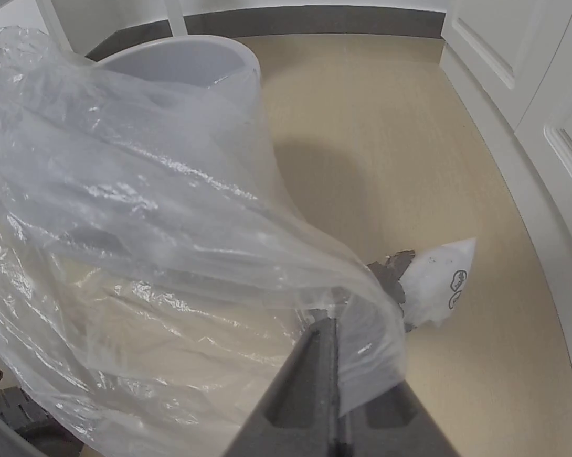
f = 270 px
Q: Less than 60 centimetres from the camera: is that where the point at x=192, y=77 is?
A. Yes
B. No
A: A.
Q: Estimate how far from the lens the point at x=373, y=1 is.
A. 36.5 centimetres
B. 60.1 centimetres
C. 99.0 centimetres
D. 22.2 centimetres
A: B.
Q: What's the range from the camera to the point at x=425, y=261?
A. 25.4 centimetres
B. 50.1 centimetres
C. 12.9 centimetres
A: A.
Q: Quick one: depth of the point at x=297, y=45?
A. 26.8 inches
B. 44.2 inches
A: A.
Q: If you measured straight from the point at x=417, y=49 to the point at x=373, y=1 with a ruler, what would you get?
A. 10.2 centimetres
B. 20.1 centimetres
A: B.
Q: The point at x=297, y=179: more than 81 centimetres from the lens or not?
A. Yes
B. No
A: B.
